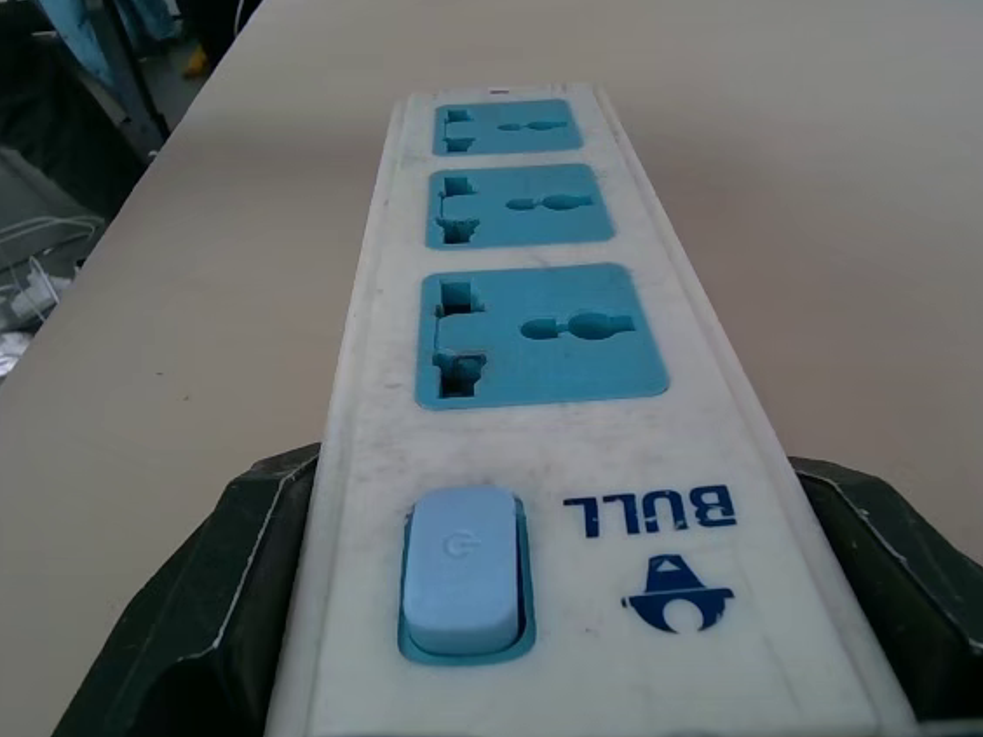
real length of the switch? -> 1.7 cm
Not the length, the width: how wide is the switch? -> 1.1 cm
